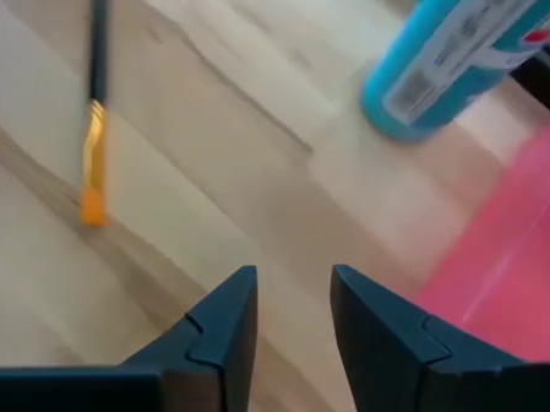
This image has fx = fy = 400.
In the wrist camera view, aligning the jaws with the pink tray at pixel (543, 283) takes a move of 14 cm to the right and 5 cm down.
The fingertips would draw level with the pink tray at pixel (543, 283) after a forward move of 9 cm.
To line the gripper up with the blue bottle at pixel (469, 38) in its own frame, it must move 7 cm up.
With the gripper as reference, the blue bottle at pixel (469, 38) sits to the right.
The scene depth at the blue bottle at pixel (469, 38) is 14 cm.
